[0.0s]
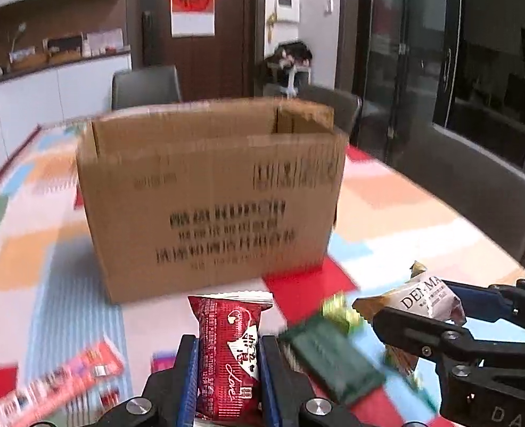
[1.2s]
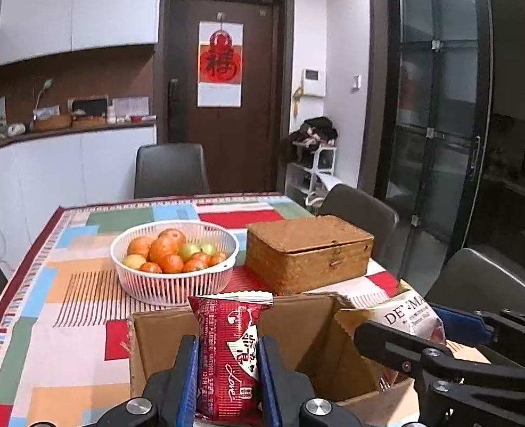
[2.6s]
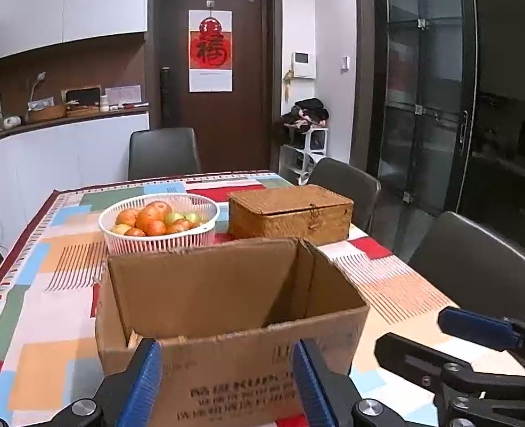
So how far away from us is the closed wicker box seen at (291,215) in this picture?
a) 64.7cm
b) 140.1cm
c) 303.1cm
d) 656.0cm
a
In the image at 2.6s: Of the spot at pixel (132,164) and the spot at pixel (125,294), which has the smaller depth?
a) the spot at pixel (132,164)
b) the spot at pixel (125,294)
b
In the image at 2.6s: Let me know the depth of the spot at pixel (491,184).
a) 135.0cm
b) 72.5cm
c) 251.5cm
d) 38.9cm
a
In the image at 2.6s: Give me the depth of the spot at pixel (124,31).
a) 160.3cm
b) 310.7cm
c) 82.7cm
a
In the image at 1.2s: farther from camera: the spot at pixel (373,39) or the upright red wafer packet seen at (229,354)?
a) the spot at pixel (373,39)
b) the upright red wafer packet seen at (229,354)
a
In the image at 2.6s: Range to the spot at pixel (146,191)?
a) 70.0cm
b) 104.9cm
b
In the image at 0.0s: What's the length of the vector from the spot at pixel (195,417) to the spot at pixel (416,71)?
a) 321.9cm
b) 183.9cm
b
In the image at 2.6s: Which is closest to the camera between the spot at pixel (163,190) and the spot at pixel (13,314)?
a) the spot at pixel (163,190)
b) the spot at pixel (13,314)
b
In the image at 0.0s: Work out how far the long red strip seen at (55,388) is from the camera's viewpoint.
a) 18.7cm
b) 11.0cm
a
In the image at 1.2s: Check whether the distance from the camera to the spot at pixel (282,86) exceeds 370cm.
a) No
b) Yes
a
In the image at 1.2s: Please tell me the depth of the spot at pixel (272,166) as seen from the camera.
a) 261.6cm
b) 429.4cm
a
